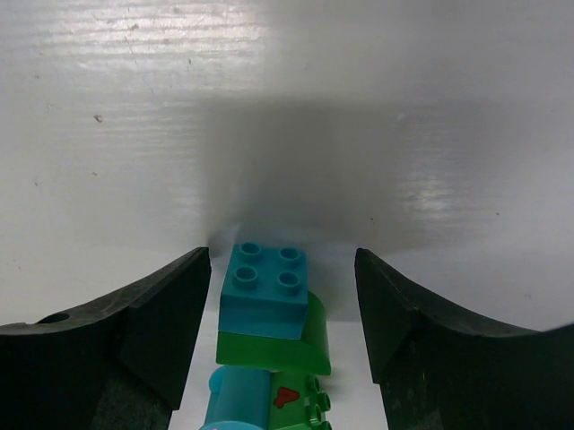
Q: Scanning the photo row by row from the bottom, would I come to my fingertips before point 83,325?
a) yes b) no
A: b) no
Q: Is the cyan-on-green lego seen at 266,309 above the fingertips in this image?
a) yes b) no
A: b) no
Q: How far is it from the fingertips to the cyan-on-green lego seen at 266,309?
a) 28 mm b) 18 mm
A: a) 28 mm
